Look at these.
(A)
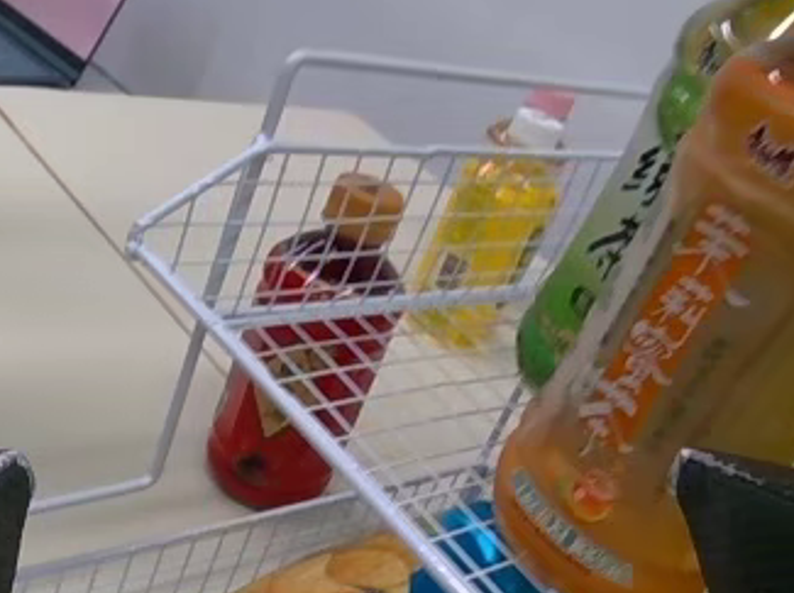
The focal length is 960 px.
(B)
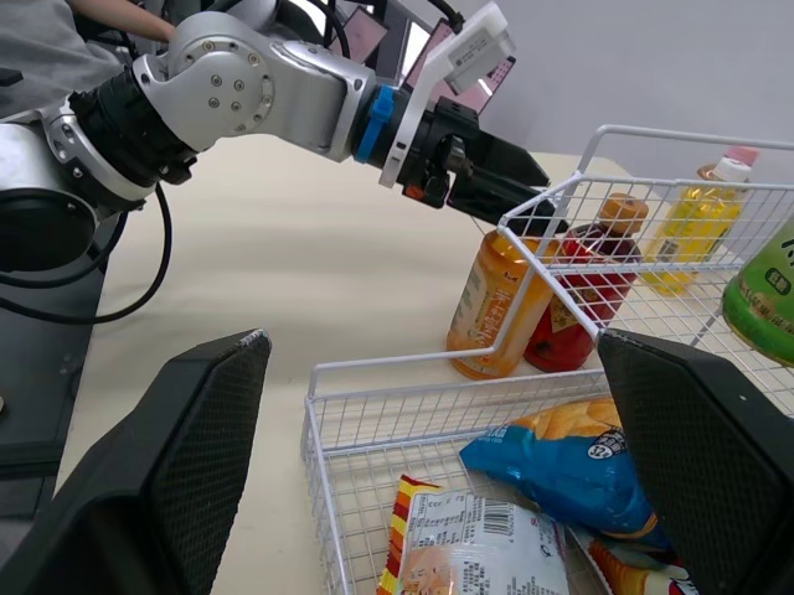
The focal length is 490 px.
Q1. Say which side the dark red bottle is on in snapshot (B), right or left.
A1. Right

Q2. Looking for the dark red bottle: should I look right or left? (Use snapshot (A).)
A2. Left

